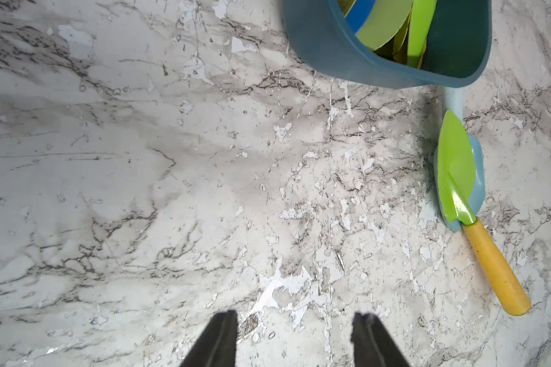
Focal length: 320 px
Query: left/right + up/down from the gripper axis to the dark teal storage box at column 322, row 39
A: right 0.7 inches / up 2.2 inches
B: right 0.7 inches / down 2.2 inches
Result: A: right 0.7 inches / up 2.2 inches
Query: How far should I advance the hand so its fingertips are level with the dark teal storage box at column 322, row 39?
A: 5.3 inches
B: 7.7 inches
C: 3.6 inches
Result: A: 5.3 inches
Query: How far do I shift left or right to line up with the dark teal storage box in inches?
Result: Right 0.7 inches.
